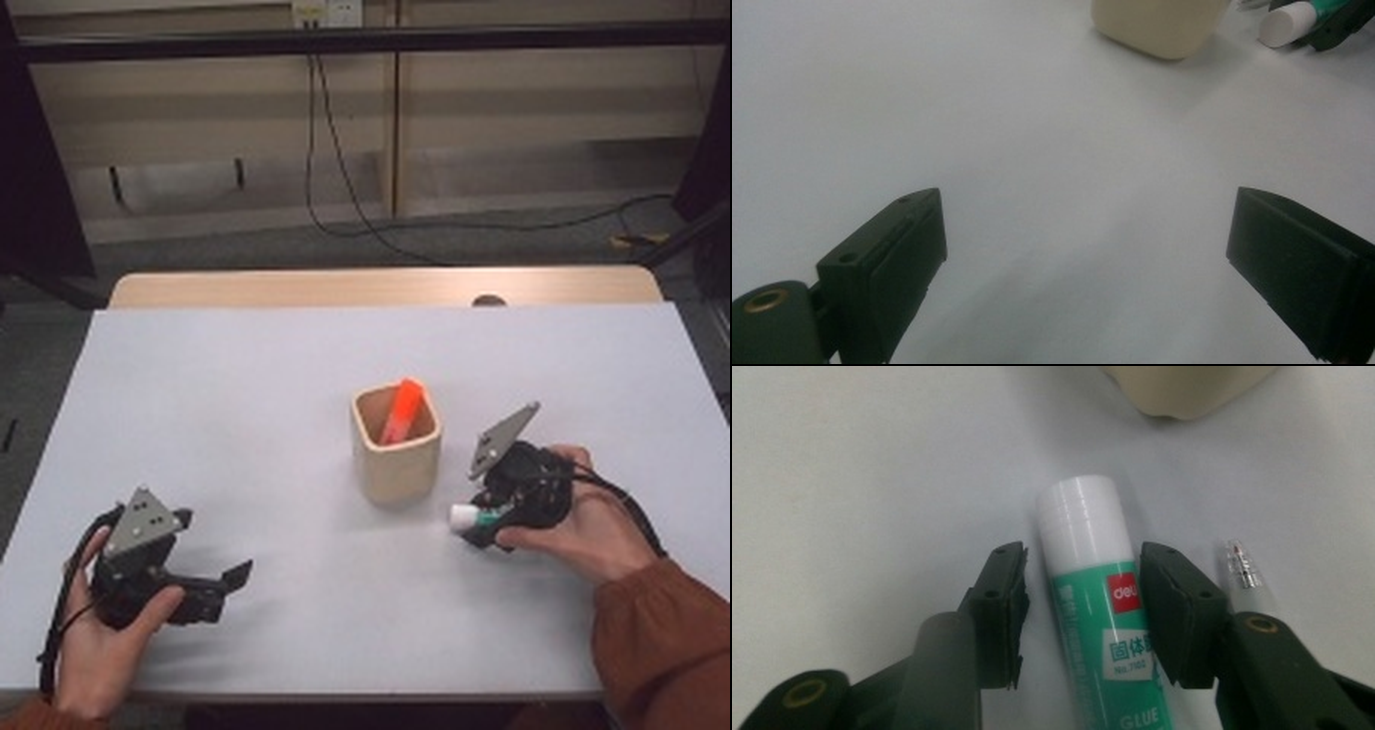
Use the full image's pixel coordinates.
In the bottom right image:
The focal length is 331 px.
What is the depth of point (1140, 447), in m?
0.119
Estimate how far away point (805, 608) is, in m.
0.111
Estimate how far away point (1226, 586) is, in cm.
11.0
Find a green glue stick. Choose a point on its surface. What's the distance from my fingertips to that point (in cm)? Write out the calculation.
Where the fingertips would meet: pixel (1079, 566), depth ≈ 11.2 cm
Green glue stick: pixel (1089, 594), depth ≈ 8.6 cm
Forward = object depth - fingertip depth = 8.6 - 11.2 = -2.6 cm
Right of the fingertips ≈ 0.1 cm
Down from the fingertips ≈ 0.6 cm
Total distance = sqrt(forward^2 + right^2 + down^2) = sqrt((-2.6)^2 + 0.1^2 + 0.6^2) = 2.7 cm
